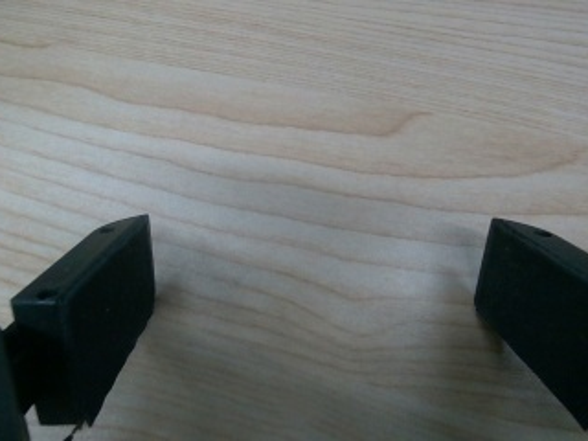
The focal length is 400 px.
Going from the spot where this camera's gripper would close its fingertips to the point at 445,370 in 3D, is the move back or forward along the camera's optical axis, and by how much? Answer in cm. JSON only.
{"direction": "back", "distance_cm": 1.8}

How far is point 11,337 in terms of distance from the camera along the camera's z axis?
0.190 feet

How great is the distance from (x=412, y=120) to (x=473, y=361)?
7.4 centimetres

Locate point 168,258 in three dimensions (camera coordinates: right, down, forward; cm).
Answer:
(-3.4, 1.0, 10.5)

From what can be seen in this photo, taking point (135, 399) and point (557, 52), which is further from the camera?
point (557, 52)

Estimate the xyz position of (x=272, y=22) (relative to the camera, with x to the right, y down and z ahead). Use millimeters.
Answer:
(-8, -75, 150)

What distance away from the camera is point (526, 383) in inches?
3.70

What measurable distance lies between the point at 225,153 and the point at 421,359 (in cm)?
7.8

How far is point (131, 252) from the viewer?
0.254ft

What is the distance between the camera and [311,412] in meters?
0.089

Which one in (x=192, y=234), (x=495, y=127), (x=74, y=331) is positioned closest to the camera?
(x=74, y=331)

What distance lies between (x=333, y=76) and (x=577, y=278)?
0.098m

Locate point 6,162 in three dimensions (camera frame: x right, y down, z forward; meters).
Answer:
(-0.088, -0.018, 0.117)

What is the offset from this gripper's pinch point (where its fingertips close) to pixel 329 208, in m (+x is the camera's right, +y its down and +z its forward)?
(0.007, -0.012, 0.001)

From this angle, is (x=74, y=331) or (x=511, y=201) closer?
(x=74, y=331)

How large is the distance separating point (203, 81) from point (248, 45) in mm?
24

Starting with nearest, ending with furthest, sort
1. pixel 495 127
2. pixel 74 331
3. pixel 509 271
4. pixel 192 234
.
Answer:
pixel 74 331 < pixel 509 271 < pixel 192 234 < pixel 495 127

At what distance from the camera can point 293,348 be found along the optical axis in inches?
3.75

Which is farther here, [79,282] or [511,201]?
[511,201]

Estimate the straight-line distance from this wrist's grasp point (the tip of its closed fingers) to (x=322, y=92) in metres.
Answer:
0.056

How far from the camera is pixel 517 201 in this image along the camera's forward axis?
11.7cm

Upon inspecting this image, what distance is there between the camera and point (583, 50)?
5.84 inches

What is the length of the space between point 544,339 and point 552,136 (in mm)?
81

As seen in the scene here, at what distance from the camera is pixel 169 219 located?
0.361 ft

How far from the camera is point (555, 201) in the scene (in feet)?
0.385

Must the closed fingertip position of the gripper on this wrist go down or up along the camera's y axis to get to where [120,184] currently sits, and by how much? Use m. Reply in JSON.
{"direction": "up", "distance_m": 0.019}
